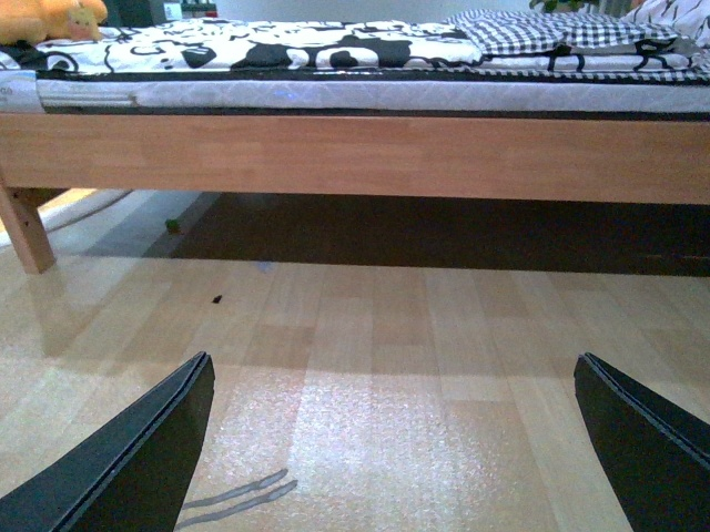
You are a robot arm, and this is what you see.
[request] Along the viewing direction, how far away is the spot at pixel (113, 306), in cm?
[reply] 105.4 cm from the camera.
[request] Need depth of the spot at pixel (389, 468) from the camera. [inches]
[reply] Looks like 27.0 in.
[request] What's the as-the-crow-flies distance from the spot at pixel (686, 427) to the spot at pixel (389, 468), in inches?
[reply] They're about 26.5 in apart.
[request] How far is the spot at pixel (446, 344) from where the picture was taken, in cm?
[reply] 93.9 cm, roughly.
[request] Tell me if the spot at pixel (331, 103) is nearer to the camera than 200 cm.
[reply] Yes
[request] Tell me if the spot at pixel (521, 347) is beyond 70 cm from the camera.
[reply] Yes
